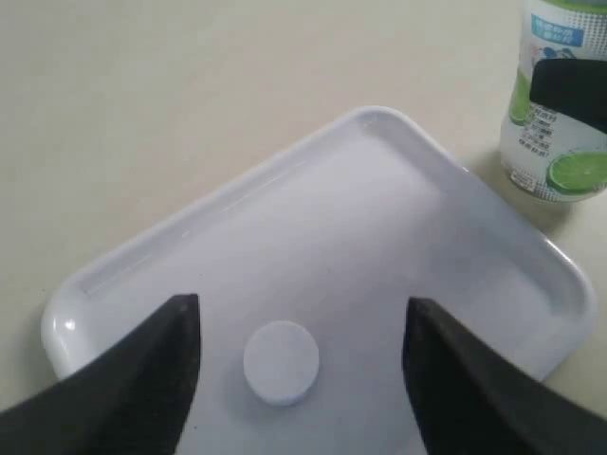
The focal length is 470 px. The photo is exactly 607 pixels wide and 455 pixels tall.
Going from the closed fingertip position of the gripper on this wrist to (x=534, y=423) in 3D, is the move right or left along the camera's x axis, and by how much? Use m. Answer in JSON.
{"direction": "right", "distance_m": 0.031}

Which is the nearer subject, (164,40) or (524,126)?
(524,126)

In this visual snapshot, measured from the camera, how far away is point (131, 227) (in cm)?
30.0

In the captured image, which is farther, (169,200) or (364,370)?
(169,200)

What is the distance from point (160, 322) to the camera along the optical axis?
3.86 inches

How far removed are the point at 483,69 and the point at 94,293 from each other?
319 mm

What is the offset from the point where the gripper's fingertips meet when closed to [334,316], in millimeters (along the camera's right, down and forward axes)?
(17, 31, 146)

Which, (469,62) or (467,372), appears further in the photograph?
(469,62)

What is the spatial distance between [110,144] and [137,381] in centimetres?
28.9

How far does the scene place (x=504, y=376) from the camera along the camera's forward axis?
81 millimetres

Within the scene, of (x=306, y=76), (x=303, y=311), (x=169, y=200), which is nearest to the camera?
(x=303, y=311)

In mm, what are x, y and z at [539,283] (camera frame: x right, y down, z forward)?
(137, 45, 272)

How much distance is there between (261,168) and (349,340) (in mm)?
126

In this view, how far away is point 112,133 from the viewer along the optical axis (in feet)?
1.12

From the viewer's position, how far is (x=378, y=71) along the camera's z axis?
368 millimetres

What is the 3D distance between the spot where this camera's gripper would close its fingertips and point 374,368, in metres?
0.15

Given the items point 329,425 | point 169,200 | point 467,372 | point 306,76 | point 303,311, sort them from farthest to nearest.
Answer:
1. point 306,76
2. point 169,200
3. point 303,311
4. point 329,425
5. point 467,372

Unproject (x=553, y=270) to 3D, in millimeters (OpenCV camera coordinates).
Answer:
(146, 37, 273)

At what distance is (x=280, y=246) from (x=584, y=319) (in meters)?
0.17

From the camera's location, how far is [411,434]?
0.767ft

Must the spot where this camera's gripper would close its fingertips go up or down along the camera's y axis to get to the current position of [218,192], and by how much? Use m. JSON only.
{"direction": "up", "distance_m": 0.041}

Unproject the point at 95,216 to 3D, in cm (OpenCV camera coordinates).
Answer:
(-13.4, 0.7, 30.4)

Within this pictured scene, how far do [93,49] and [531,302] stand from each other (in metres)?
0.37

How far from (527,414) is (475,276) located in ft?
0.71

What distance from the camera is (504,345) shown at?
0.26 metres

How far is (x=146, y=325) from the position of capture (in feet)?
0.32

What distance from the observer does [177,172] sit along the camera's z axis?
322 millimetres
